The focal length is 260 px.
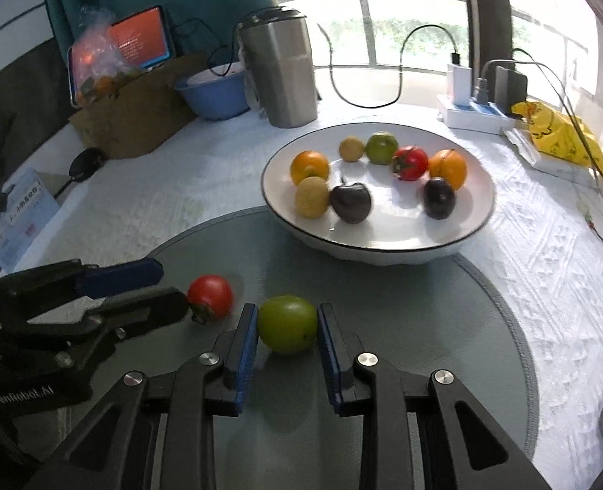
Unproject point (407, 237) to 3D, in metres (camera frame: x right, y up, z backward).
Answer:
(0.069, 0.005, -0.157)

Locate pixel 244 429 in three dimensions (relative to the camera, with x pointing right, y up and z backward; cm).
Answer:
(-2.7, -9.3, -10.1)

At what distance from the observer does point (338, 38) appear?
1380 mm

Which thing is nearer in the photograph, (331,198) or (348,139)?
(331,198)

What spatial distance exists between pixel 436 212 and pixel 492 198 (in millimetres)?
43

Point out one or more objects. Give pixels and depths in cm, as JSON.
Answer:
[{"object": "round green fruit", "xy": [287, 323], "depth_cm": 10.7}, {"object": "wide white black-rimmed bowl", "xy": [377, 237], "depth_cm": 16.2}]

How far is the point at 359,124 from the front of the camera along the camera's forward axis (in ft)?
0.778

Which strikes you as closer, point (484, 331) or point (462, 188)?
point (484, 331)

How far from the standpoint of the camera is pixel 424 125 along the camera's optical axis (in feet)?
0.928

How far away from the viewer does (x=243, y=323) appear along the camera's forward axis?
0.101 meters

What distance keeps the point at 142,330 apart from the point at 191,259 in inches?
3.75

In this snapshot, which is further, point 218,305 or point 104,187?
point 104,187

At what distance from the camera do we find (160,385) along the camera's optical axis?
0.065 metres

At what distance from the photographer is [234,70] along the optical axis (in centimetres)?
38.9

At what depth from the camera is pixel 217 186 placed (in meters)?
0.252

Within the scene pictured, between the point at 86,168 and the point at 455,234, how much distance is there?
0.586 metres

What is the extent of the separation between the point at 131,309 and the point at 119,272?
0.049 meters

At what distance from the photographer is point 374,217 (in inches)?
6.92
